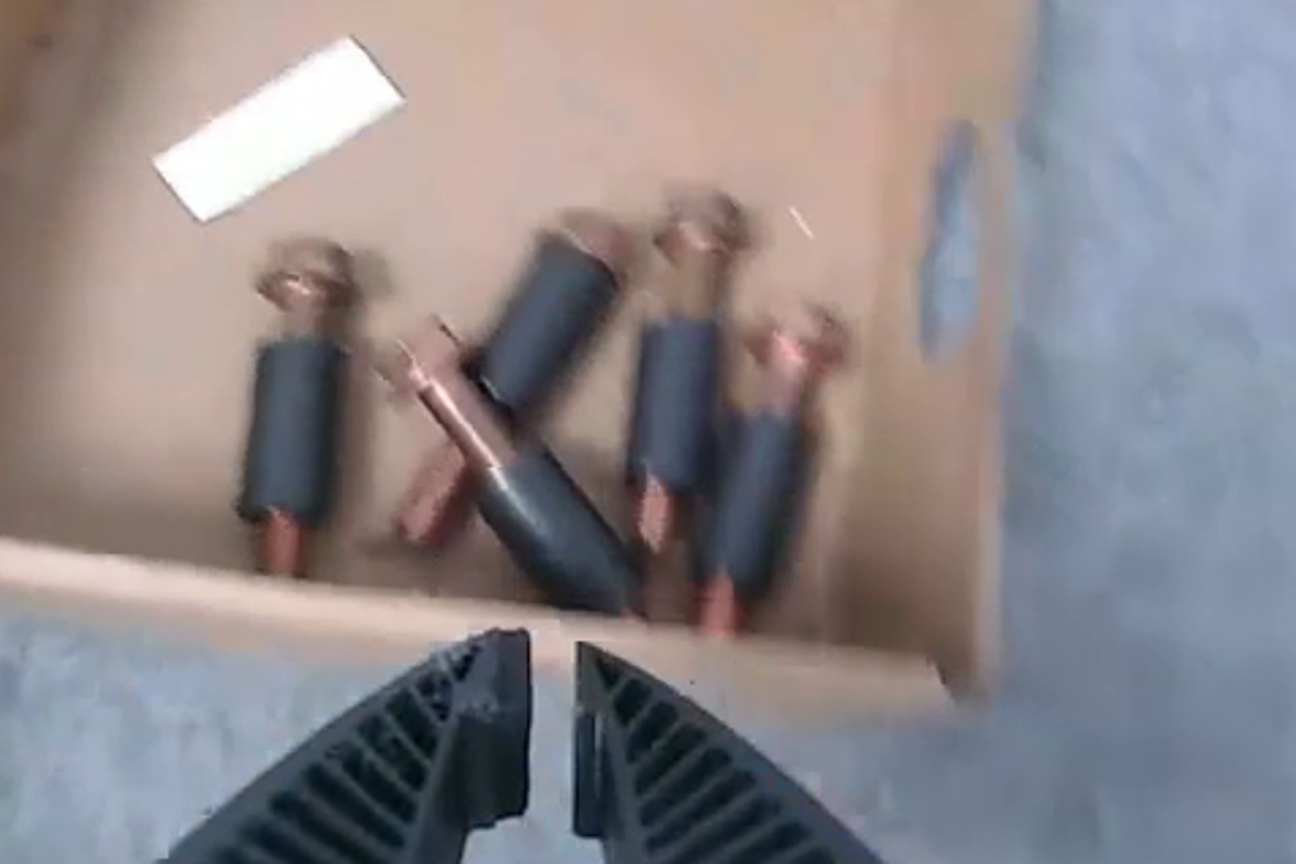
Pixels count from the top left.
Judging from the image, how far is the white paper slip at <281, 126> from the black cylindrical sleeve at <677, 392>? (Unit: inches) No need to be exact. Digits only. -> 4
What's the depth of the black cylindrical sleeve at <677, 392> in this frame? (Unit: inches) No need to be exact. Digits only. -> 9
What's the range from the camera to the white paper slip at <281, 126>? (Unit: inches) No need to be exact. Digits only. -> 11
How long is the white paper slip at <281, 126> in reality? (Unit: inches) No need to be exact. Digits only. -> 2
